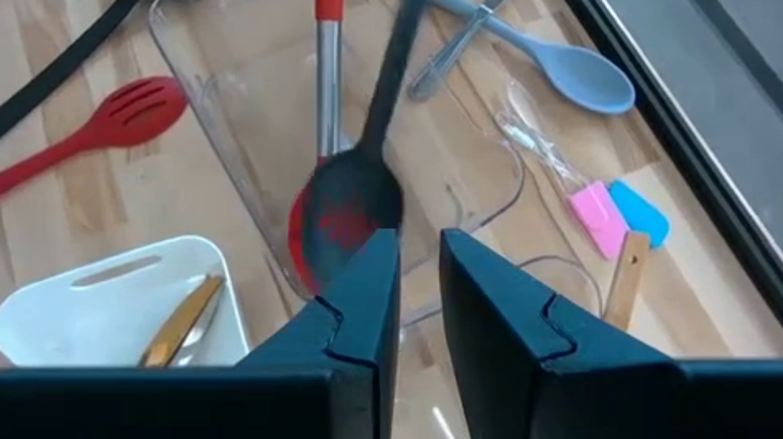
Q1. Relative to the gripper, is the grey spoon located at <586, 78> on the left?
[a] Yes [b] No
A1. [b] No

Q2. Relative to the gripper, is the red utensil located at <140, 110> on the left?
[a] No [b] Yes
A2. [b] Yes

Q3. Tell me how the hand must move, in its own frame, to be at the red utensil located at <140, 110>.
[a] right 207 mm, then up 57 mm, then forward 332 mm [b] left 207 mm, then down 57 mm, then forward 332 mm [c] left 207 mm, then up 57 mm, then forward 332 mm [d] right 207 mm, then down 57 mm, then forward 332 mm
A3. [b] left 207 mm, then down 57 mm, then forward 332 mm

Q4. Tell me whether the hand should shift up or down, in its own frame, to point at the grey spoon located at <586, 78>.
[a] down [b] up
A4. [a] down

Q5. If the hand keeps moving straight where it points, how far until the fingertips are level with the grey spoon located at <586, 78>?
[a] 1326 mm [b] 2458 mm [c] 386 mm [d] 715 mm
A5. [c] 386 mm

